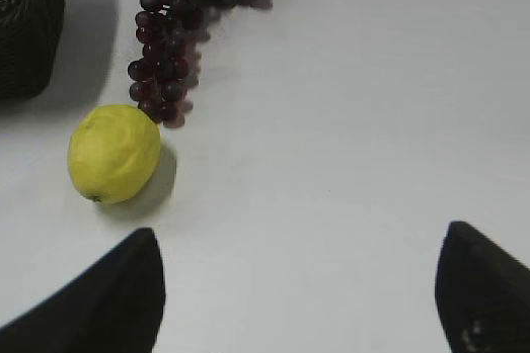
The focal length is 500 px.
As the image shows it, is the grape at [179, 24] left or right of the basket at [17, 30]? right
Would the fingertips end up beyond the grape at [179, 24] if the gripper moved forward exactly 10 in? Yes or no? no
